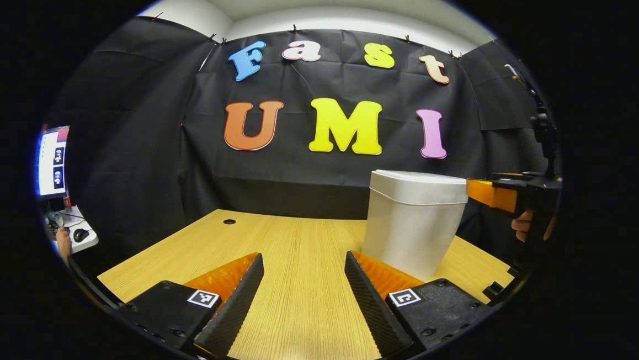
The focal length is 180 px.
[request] I need to know if the lid at x=419, y=180 is closer than 50 centimetres to the camera.
(A) No
(B) Yes
[reply] (B) Yes
[request] Guess how far the desk at x=298, y=244 is from the lens.
(A) 32.7 centimetres
(B) 21.5 centimetres
(C) 75.9 centimetres
(D) 49.9 centimetres
[reply] (D) 49.9 centimetres
[request] What's the camera's distance to the bin at x=414, y=223?
(A) 7.6 centimetres
(B) 17.4 centimetres
(C) 11.5 centimetres
(D) 26.3 centimetres
[reply] (D) 26.3 centimetres
[request] In the actual world, the lid at x=419, y=180 is how far from the surface at x=347, y=236?
(A) 59.4 centimetres
(B) 41.3 centimetres
[reply] (B) 41.3 centimetres
